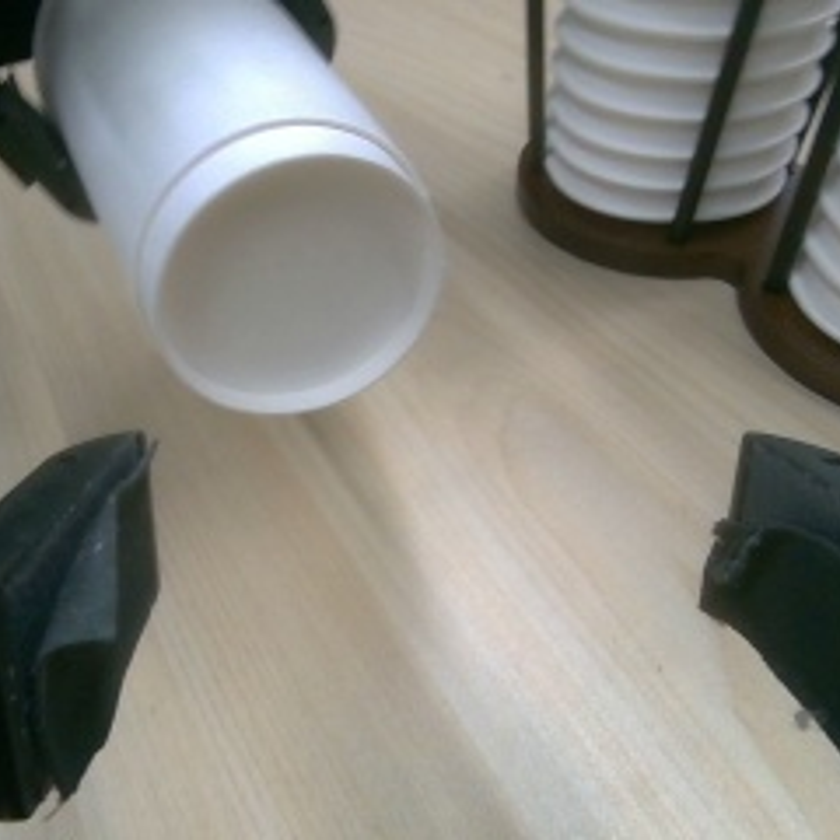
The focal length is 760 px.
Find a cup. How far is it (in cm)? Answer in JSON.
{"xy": [243, 194], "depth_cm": 13.5}
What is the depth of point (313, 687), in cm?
17.3
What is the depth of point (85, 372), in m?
0.247
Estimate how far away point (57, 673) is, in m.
0.063
